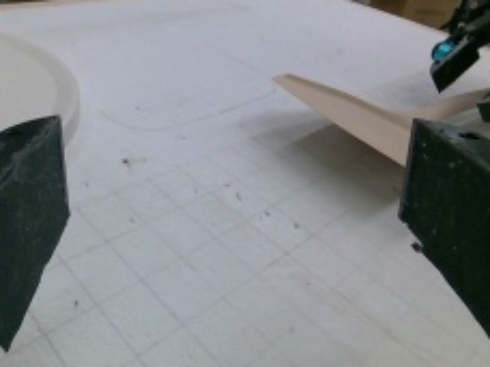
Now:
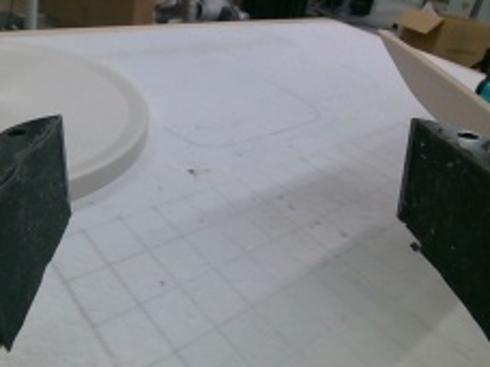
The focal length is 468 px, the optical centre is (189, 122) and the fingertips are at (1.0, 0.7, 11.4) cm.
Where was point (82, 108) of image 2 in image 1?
[2, 95]
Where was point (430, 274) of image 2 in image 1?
[392, 267]
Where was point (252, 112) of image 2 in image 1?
[202, 88]
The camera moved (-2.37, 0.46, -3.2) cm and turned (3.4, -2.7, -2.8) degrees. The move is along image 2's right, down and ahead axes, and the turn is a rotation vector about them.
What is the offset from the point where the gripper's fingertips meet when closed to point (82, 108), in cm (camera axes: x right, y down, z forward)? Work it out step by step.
Same point in image 1: (2, 95)
Lens distortion: small
Corrected for the turn = (2, 95) rotated by (-3.4, 2.7, 2.8) degrees = (28, 115)
Disparity in x = 28 − 82 = -54 px
Pixels from centre = 28 − 189 = -161 px
Depth = (focal length × move right − pixels from centre × move ahead) / disparity = (468 × (-2.37) − (-161) × (-3.2)) / (-54) = (-1109.16 − 515.2) / (-54) = -1624.36 / (-54) = 30.1 cm
Right of the camera = (x − centre x) × depth / focal length = (82 − 189) × 30.1 / 468 = -6.9 cm
Down from the camera = (y − centre y) × depth / focal length = (108 − 122) × 30.1 / 468 = -0.9 cm
From the fingertips = (right, down, depth) − fingertips = (-6.9, -0.9, 30.1) − (1.0, 0.7, 11.4) = (-7.9, -1.6, 18.7) cm
Between the fingers? no
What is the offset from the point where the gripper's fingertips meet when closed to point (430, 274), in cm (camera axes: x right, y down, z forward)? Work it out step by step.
Same point in image 1: (392, 267)
Lens distortion: small
Corrected for the turn = (392, 267) rotated by (-3.4, 2.7, 2.8) degrees = (415, 312)
Disparity in y = 312 − 274 = 38 px
Pixels from centre = 312 − 122 = 190 px
Depth = (focal length × move down − pixels from centre × move ahead) / disparity = (468 × 0.46 − 190 × (-3.2)) / 38 = (215.28 − (-608)) / 38 = 823.28 / 38 = 21.7 cm
Right of the camera = (x − centre x) × depth / focal length = (430 − 189) × 21.7 / 468 = 11.2 cm
Down from the camera = (y − centre y) × depth / focal length = (274 − 122) × 21.7 / 468 = 7.0 cm
From the fingertips = (right, down, depth) − fingertips = (11.2, 7.0, 21.7) − (1.0, 0.7, 11.4) = (10.2, 6.3, 10.3) cm
Between the fingers? no
